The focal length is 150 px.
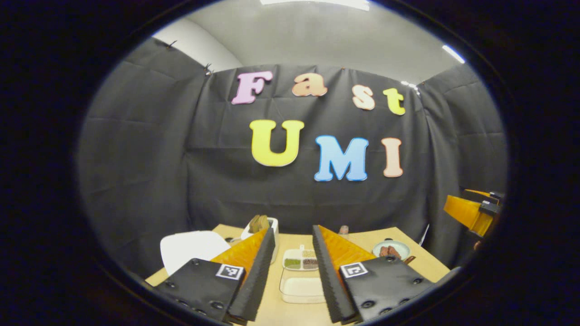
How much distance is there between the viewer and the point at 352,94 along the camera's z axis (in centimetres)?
88.2

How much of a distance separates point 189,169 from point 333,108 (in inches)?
46.78

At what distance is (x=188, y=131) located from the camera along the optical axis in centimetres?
91.4

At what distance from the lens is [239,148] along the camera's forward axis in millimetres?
923

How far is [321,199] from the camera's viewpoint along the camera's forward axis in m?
0.917

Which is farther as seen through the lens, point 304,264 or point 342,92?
point 342,92

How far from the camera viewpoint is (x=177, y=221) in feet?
2.526

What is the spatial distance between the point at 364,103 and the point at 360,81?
0.786 ft

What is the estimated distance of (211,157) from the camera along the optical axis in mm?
925

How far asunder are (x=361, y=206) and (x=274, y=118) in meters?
0.902

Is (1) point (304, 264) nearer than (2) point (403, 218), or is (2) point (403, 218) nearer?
(1) point (304, 264)

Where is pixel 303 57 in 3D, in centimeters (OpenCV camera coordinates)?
(22.7, -212.4, 183.5)

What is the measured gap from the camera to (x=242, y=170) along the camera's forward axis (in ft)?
3.036

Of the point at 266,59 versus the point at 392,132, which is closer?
the point at 392,132

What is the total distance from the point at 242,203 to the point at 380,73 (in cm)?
297.7

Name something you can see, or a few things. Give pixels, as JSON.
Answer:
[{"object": "white rice cooker", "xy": [192, 248]}, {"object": "wooden table", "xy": [421, 262]}, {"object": "white toaster", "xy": [275, 237]}]

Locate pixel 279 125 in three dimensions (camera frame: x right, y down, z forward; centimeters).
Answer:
(-7.3, -29.9, 92.3)

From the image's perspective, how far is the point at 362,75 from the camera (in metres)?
0.877
